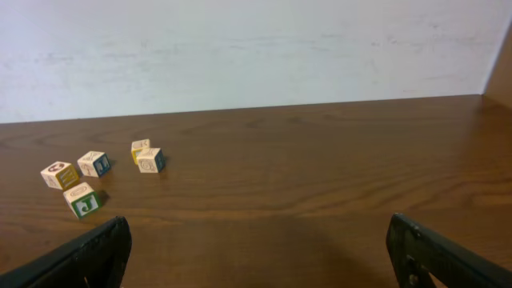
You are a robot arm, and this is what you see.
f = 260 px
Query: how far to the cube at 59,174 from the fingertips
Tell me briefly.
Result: It measures 15.8 inches.
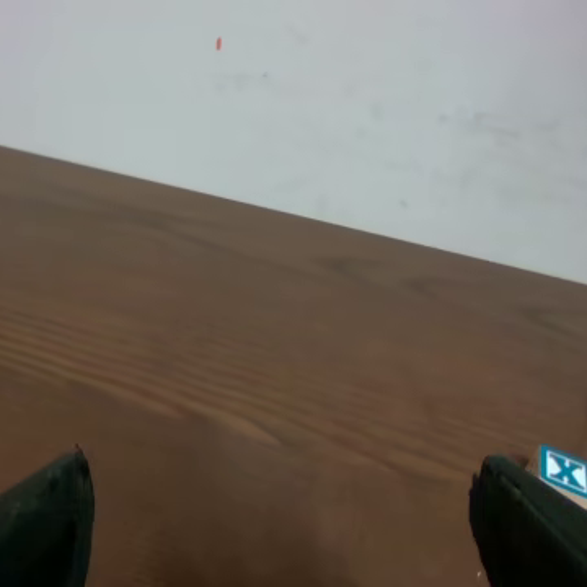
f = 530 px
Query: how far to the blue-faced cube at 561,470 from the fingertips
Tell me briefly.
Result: It measures 10.5 inches.
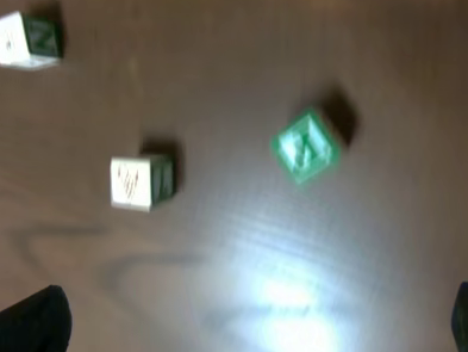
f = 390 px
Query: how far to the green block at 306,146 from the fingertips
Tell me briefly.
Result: It measures 5.0 inches.
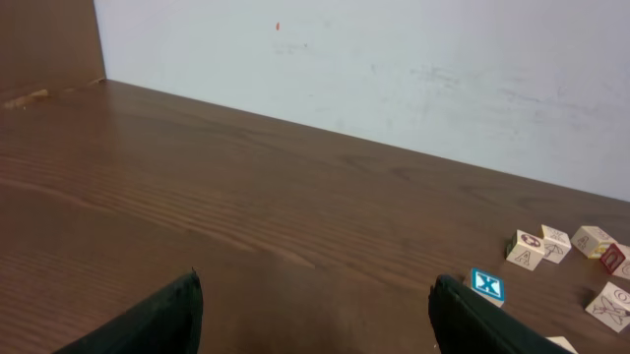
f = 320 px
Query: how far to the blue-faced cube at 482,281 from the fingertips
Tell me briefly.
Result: It measures 10.6 inches.
